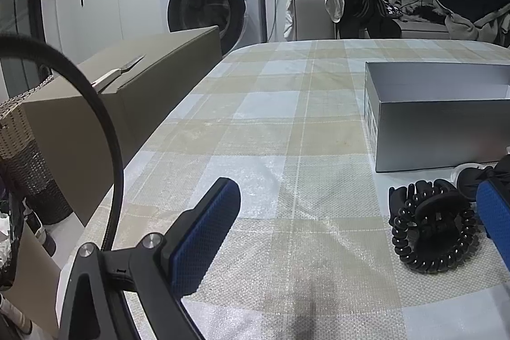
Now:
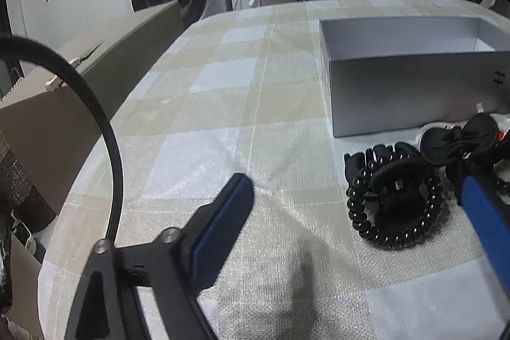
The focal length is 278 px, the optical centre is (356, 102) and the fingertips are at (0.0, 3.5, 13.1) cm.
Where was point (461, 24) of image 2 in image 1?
[494, 71]
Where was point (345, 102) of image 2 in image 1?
[389, 141]
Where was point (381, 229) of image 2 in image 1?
[419, 255]
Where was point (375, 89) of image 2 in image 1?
[419, 131]
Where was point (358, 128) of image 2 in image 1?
[400, 165]
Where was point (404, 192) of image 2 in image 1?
[443, 223]
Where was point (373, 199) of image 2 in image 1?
[414, 228]
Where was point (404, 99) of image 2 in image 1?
[442, 141]
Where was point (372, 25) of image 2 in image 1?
[414, 69]
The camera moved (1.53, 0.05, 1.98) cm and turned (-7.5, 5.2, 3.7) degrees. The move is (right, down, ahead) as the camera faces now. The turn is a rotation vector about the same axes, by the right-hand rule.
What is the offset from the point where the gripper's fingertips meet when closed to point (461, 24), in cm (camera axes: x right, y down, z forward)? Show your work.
In image 1: (494, 71)
Lens distortion: too large to triangulate
Estimated depth ≈ 28.8 cm
Right of the camera ≈ 11.8 cm
Down from the camera ≈ -8.7 cm
From the fingertips = (right, down, depth) − fingertips = (11.8, -8.7, 28.8) − (0.0, 3.5, 13.1) = (11.8, -12.2, 15.7) cm
Between the fingers? no
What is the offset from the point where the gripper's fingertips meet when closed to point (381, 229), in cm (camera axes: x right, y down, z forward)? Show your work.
In image 1: (419, 255)
Lens distortion: too large to triangulate
Estimated depth ≈ 13.4 cm
Right of the camera ≈ 1.3 cm
Down from the camera ≈ 6.6 cm
From the fingertips = (right, down, depth) − fingertips = (1.3, 6.6, 13.4) − (0.0, 3.5, 13.1) = (1.3, 3.1, 0.3) cm
Between the fingers? no
